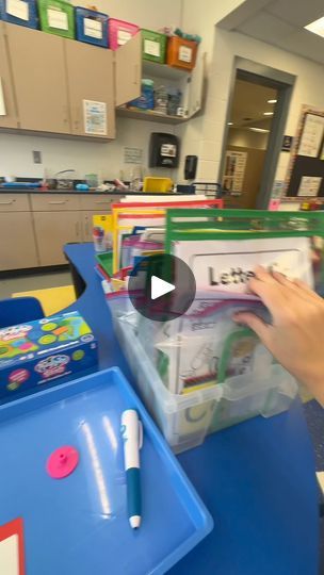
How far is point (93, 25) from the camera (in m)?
2.21
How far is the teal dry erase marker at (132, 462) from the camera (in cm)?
31.6
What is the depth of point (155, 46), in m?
2.40
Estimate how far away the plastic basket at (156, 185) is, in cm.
268.2
